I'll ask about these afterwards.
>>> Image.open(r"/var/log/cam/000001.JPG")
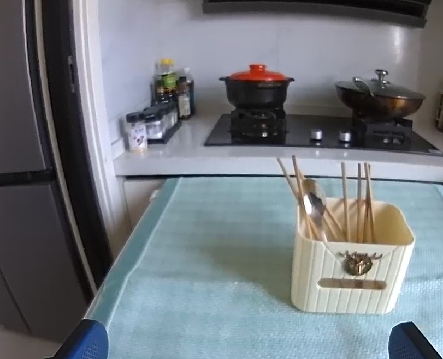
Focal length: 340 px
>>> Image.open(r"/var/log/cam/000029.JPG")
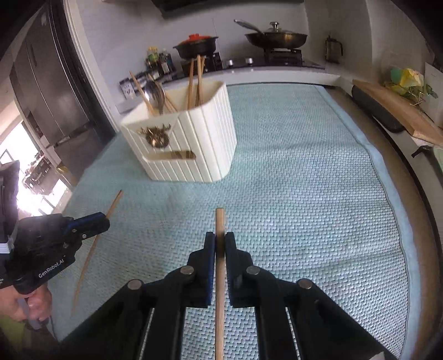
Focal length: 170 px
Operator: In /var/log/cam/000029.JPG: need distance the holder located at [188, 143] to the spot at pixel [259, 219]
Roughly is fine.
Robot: approx. 13 cm
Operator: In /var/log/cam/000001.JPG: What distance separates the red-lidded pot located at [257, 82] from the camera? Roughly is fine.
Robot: approx. 103 cm
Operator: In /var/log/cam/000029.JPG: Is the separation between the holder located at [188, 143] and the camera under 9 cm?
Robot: no
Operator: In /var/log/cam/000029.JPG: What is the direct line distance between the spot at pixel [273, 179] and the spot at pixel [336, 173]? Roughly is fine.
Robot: approx. 11 cm
